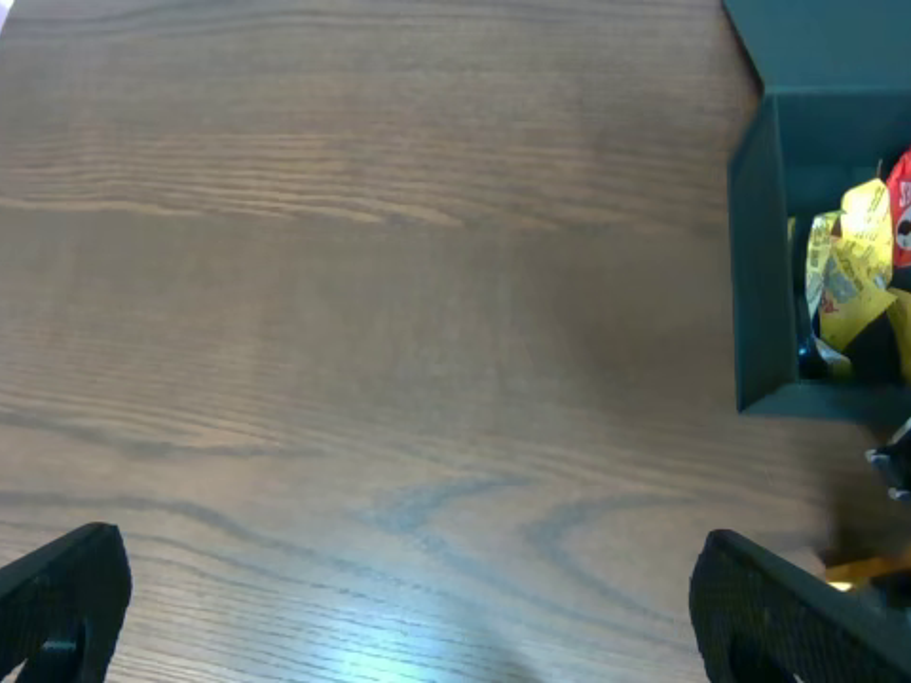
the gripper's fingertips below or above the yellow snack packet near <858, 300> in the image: Below.
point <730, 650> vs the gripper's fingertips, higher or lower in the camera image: Lower.
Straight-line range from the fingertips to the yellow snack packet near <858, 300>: 15 inches.
